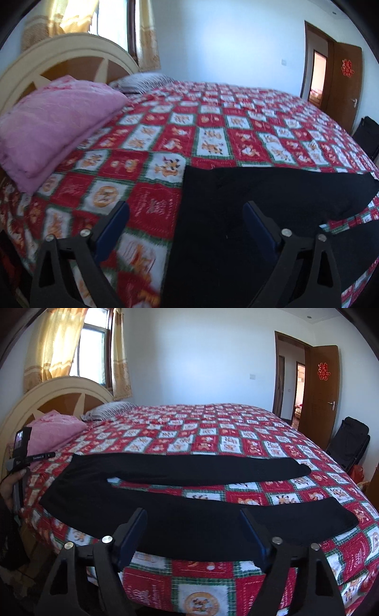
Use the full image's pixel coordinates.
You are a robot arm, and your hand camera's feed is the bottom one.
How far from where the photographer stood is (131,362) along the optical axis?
185.6cm

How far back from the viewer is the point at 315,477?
32.7 centimetres

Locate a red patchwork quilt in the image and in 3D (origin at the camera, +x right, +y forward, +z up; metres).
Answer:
[213, 436], at (0.094, 0.595, 0.147)

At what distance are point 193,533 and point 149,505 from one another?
0.11 m

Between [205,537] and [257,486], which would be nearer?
[205,537]

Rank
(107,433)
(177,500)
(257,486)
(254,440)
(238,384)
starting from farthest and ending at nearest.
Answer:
(238,384) → (107,433) → (254,440) → (257,486) → (177,500)

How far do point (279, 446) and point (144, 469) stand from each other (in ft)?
1.79

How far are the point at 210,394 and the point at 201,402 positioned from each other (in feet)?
0.61

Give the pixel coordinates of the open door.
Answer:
(321, 390)

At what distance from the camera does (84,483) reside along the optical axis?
316 millimetres

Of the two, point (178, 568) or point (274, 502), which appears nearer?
point (178, 568)

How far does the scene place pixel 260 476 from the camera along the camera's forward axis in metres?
0.36

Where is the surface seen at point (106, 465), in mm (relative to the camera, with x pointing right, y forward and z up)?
(-265, 406, 17)

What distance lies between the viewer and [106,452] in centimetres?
50.6

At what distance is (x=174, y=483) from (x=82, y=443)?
0.64m

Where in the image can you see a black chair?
(350, 445)

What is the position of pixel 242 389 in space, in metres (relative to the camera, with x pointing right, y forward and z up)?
(0.858, 2.019, 1.340)

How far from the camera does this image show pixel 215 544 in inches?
8.31

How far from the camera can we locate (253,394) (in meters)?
2.03

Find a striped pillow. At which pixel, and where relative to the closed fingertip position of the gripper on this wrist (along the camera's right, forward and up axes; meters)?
(106,411), offset (-0.800, 1.001, 0.604)

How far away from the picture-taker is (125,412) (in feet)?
4.03
